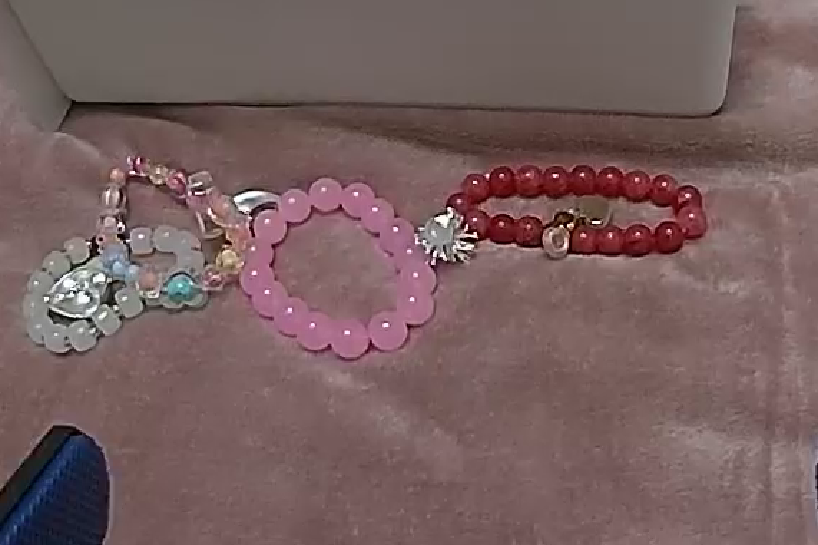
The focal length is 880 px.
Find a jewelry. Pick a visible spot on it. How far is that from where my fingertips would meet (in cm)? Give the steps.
Where the fingertips would meet: pixel (471, 415), depth ≈ 12.9 cm
Jewelry: pixel (334, 334), depth ≈ 26.7 cm
Ahead = object depth − fingertip depth = 26.7 − 12.9 = 13.8 cm
Right of the fingertips ≈ -4.1 cm
Down from the fingertips ≈ 1.4 cm
Distance = √(ahead² + right² + down²) = √(13.8² + (-4.1)² + 1.4²) = 14.5 cm
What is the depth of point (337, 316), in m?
0.27
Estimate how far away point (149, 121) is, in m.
0.35
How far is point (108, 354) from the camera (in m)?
0.28
